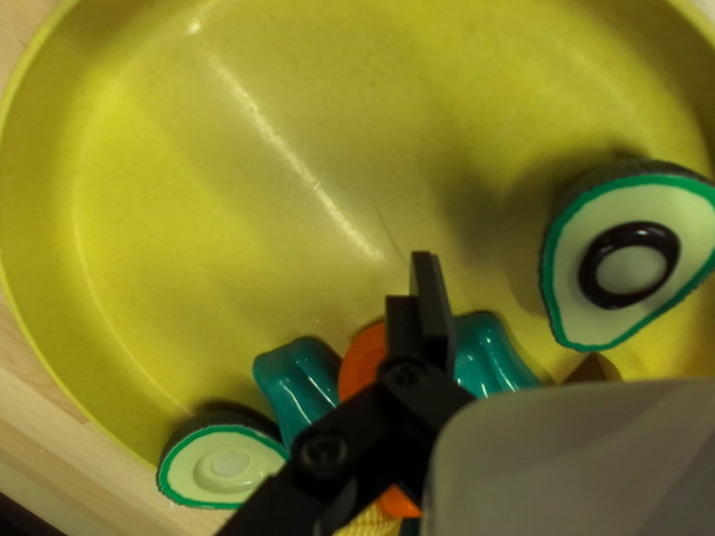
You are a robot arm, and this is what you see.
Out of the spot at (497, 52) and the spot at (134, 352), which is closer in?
the spot at (497, 52)
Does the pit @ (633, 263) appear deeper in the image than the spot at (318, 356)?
no
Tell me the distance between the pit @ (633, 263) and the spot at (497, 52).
69 mm
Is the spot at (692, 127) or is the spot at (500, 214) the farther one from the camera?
the spot at (500, 214)
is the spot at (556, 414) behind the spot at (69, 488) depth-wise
no
